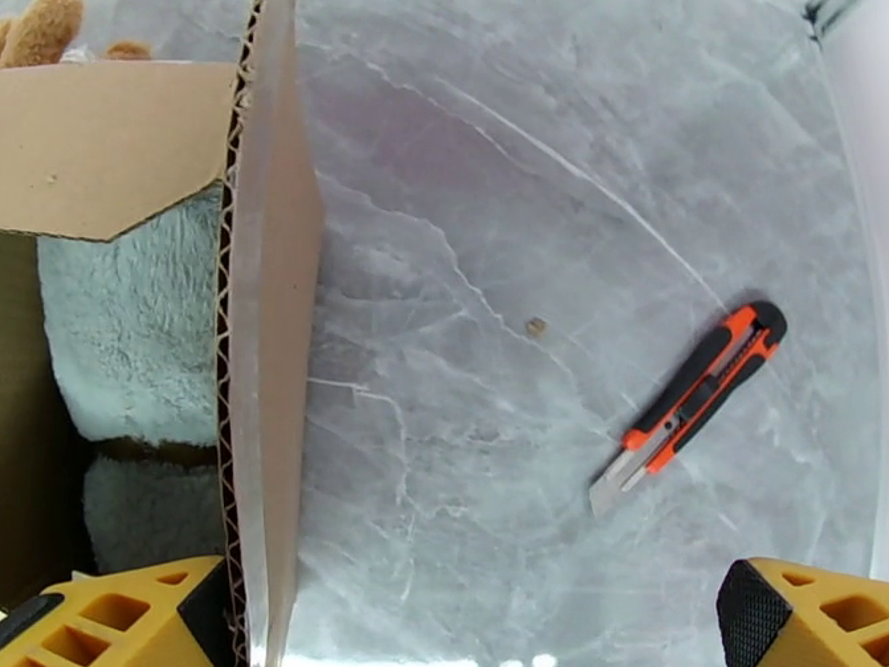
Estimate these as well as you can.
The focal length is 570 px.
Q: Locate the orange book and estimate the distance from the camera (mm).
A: This photo doesn't show any orange book.
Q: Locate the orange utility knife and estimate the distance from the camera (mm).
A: (693, 405), 318 mm
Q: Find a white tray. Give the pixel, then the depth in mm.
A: This image doesn't seem to have a white tray in it.
